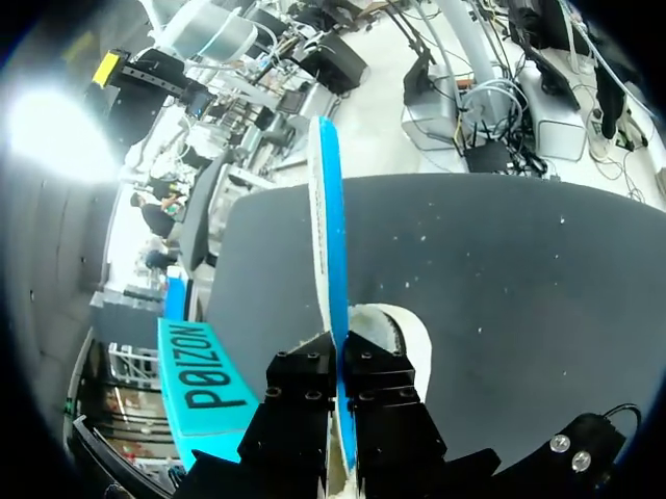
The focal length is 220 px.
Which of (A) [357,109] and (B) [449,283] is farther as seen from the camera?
(A) [357,109]

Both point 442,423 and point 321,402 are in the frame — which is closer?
point 321,402

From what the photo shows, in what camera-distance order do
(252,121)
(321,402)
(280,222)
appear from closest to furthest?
(321,402), (280,222), (252,121)

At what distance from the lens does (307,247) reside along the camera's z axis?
288 mm

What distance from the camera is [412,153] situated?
1.06 meters

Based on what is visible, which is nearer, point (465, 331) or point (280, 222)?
point (465, 331)

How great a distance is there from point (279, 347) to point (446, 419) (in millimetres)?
235

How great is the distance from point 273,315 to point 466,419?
0.28 m

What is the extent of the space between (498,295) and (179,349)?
0.53 meters

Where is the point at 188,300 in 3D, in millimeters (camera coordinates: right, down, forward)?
(-906, 270, 1082)

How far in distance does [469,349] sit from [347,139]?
161.7 centimetres

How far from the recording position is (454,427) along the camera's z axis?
11.9cm

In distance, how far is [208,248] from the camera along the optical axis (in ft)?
3.45

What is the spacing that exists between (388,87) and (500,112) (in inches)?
41.82

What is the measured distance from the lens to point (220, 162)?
3.391ft

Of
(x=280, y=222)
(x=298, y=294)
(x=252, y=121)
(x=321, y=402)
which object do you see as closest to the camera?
(x=321, y=402)

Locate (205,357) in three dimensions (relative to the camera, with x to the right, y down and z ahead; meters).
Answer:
(-0.281, 0.213, 0.365)

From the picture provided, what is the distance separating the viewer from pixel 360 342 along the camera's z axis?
0.324 feet

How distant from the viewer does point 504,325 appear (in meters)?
0.12

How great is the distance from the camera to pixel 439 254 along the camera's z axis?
0.559 ft

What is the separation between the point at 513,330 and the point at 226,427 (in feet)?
1.16

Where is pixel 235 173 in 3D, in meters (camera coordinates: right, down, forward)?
(-0.586, -0.471, 1.084)

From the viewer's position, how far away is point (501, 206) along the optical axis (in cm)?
13.9
